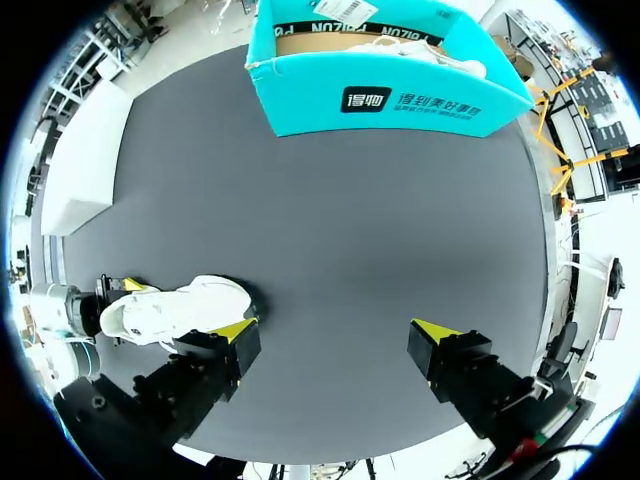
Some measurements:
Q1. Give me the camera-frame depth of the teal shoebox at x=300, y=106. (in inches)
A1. I'd estimate 8.3 inches.

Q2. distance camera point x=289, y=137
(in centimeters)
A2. It's 28.1 centimeters away.

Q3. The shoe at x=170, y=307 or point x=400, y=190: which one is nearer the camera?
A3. It looks like the shoe at x=170, y=307 is nearer.

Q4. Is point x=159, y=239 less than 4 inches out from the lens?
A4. No

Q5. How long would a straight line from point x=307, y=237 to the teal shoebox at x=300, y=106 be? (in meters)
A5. Roughly 0.174 meters.

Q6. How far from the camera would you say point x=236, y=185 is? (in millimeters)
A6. The camera is 276 millimeters from point x=236, y=185.

